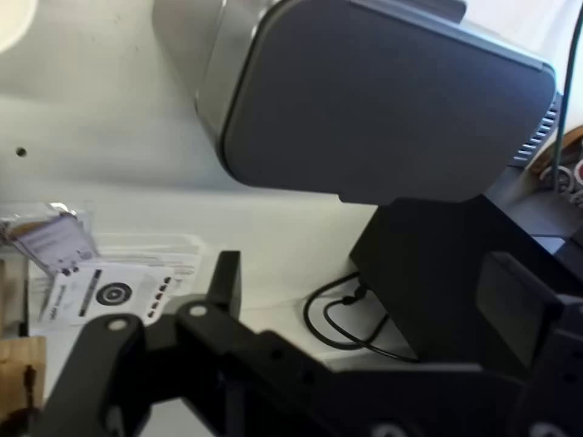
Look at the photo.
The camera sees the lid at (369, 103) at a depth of 0.253 meters.
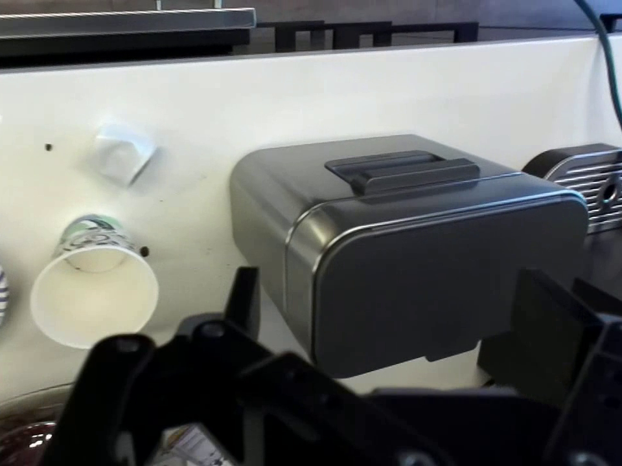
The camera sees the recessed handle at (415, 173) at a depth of 0.364 meters.
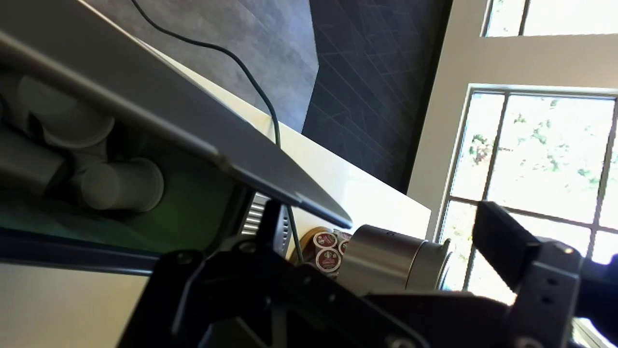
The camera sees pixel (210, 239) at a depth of 0.269 meters.
